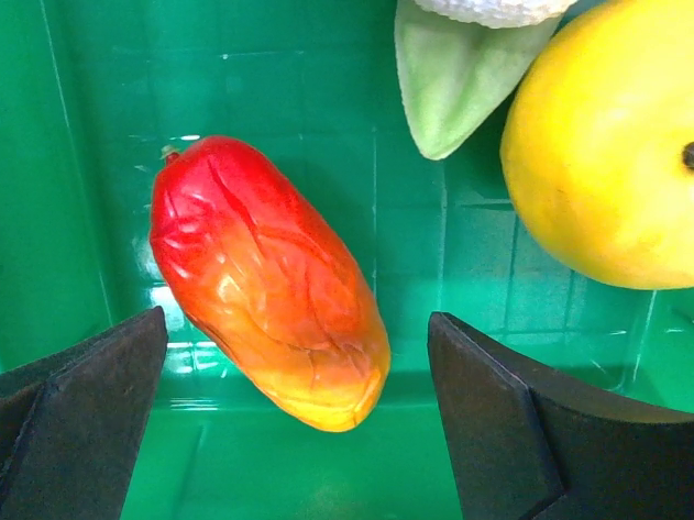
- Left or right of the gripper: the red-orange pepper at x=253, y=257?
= left
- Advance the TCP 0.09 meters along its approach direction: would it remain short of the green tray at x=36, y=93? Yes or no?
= no
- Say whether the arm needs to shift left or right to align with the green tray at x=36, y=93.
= left
